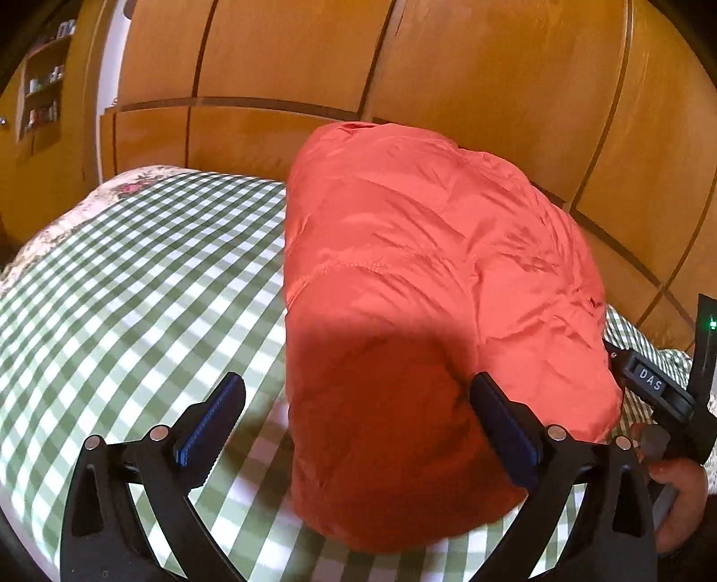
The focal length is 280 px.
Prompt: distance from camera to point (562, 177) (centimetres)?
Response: 32.0 centimetres

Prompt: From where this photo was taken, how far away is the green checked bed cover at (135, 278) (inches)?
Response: 7.7 inches

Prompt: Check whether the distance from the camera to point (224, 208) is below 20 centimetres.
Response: no

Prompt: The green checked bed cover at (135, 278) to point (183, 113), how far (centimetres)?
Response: 44.6 centimetres

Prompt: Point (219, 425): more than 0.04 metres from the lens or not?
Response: yes

